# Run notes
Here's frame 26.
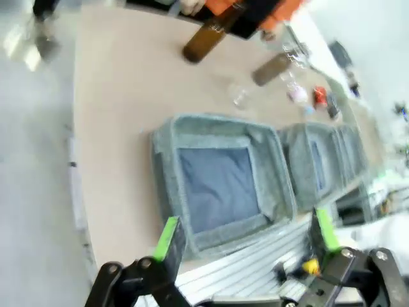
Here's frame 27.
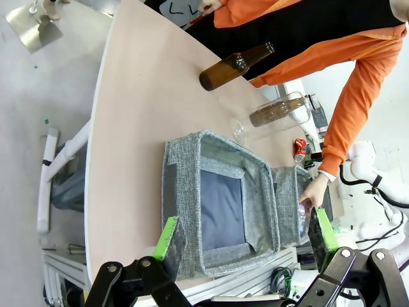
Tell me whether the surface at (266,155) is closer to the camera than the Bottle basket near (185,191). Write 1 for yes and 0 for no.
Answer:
0
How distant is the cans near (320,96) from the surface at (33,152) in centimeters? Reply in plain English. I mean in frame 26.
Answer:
roughly 133.6 cm
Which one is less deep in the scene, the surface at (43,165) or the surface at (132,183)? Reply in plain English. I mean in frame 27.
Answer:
The surface at (132,183) is closer to the camera.
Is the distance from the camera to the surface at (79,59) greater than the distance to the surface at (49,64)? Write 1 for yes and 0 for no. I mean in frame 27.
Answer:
1
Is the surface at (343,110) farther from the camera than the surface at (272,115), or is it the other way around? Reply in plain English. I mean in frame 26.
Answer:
My answer is the surface at (343,110).
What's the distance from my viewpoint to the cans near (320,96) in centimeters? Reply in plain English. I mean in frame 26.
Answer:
I'd estimate 86.8 cm.
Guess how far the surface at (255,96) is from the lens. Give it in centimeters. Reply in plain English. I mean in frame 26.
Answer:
I'd say 64.0 cm.
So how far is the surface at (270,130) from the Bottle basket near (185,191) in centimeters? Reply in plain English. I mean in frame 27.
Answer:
~31.5 cm
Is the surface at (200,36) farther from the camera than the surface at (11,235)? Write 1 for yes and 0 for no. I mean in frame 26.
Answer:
0
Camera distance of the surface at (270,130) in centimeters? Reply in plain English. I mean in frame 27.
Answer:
55.6 cm from the camera.
